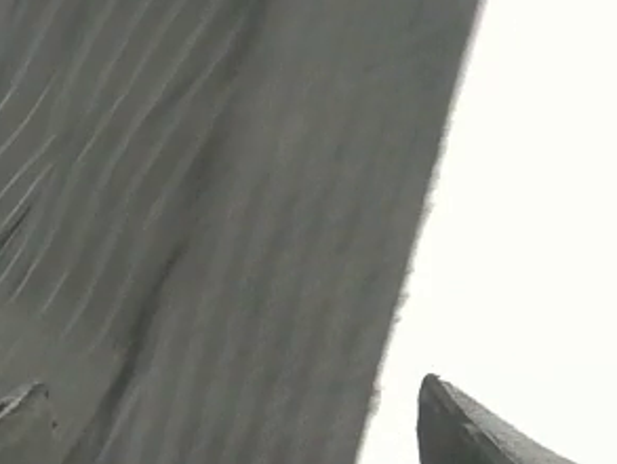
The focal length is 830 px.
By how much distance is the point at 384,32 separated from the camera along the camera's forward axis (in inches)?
11.70

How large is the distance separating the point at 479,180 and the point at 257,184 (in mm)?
79

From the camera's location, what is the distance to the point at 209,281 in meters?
0.294

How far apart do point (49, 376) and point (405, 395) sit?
130mm

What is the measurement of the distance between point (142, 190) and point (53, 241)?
0.125 feet

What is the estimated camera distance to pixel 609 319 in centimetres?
29.5

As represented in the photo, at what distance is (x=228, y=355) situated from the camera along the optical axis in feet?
0.960

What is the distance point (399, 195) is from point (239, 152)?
0.192 feet

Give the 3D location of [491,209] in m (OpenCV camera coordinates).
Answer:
(0.064, -0.007, 0.301)

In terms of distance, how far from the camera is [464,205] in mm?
302

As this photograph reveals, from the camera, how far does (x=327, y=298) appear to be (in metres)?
0.292

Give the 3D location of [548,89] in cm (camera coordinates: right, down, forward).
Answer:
(8.4, -5.0, 30.4)

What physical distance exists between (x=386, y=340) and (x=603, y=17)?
0.448ft

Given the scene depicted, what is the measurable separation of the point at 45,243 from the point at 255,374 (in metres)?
0.092

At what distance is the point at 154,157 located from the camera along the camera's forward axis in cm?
30.1

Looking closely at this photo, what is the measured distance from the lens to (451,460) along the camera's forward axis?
0.125 meters

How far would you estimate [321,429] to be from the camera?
288 mm

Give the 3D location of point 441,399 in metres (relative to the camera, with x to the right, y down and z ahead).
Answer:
(0.022, 0.028, 0.136)
